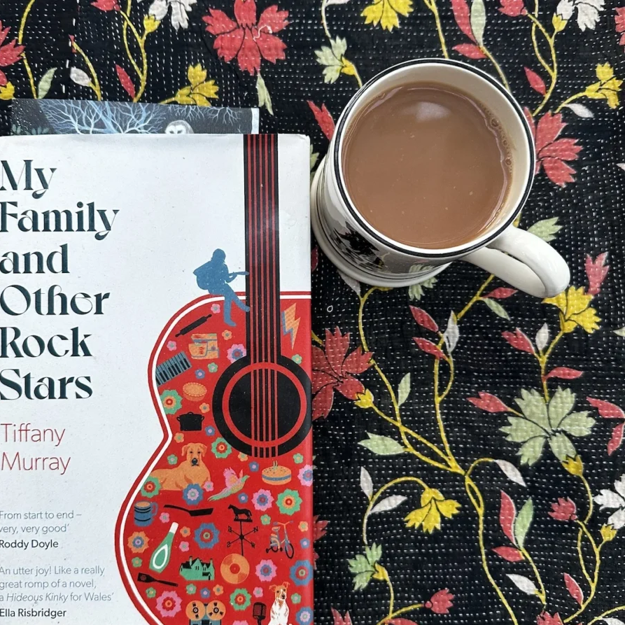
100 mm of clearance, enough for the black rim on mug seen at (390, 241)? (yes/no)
Yes.
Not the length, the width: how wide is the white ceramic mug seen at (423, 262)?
Around 93 mm, I'd say.
